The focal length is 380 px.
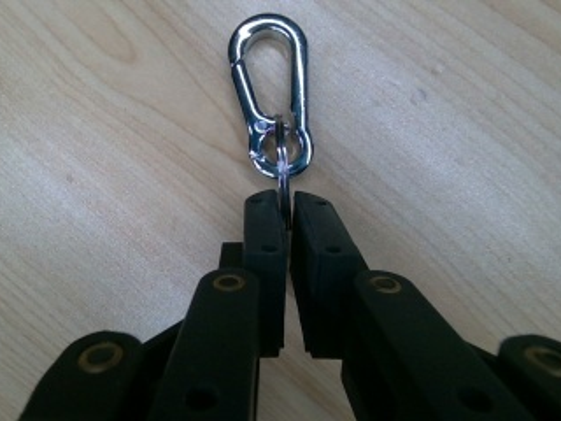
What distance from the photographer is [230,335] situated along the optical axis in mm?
58

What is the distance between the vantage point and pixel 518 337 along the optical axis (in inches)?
2.43

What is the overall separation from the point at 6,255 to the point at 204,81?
80mm

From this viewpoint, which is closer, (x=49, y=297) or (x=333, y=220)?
(x=333, y=220)

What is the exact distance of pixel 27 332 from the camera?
109mm

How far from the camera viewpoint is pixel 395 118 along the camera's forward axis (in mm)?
115

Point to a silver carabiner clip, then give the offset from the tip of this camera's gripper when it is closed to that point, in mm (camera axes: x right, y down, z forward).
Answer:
(274, 99), offset (-3, -40, 1)

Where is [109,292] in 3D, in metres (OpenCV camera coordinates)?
(-0.051, 0.024, 0.111)

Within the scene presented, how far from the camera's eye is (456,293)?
0.379ft

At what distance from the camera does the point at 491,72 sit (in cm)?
11.7

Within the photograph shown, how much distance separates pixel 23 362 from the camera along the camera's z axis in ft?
0.357

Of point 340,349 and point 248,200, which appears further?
point 248,200

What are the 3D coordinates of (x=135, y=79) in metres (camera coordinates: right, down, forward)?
(-0.044, -0.039, 0.112)

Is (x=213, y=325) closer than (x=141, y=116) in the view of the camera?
Yes

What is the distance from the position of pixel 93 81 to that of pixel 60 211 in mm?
41

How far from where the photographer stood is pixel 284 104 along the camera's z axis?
0.114m

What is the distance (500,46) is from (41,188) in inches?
5.66
